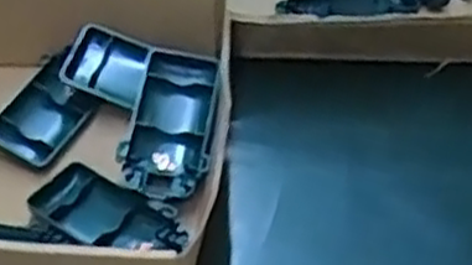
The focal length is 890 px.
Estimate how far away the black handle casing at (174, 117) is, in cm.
52.7
